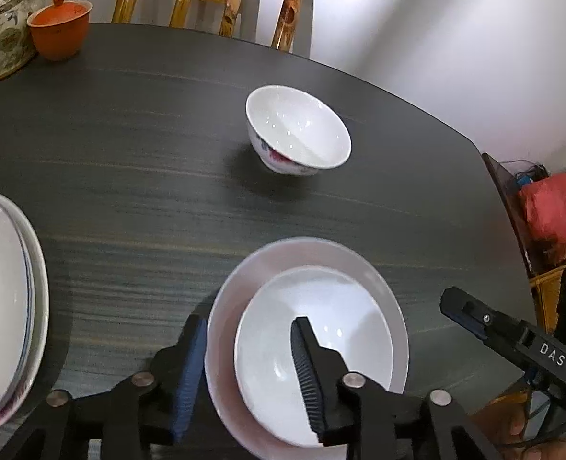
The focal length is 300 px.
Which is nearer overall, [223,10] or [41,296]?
[41,296]

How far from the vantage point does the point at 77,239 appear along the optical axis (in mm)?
187

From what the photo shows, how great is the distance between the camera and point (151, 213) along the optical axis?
8.82 inches

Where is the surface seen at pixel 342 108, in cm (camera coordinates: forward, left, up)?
(42.5, -9.7, 18.9)

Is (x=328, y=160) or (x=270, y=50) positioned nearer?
(x=328, y=160)

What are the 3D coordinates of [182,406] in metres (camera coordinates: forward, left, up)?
(0.070, 0.028, -0.051)

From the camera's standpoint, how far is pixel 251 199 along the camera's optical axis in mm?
272

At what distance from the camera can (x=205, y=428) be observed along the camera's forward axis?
16.7 cm

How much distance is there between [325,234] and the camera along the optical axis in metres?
0.29

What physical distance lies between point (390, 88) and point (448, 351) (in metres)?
0.72

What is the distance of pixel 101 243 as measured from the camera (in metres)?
0.20

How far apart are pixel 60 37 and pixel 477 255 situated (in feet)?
2.23

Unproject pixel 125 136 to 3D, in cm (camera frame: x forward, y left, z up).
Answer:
(24.6, 15.0, 9.4)

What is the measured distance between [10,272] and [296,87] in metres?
0.41

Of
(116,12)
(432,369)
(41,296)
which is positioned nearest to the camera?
(41,296)

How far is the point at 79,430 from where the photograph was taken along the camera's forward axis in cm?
5.2

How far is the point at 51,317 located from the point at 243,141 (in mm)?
248

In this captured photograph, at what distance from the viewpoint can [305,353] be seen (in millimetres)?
96

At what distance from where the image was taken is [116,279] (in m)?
0.19

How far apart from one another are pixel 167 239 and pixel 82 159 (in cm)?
11.5

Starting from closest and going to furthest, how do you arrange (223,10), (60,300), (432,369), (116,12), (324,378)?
1. (324,378)
2. (60,300)
3. (432,369)
4. (116,12)
5. (223,10)

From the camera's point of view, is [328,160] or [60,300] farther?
[328,160]

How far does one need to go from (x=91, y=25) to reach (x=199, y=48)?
19.3cm
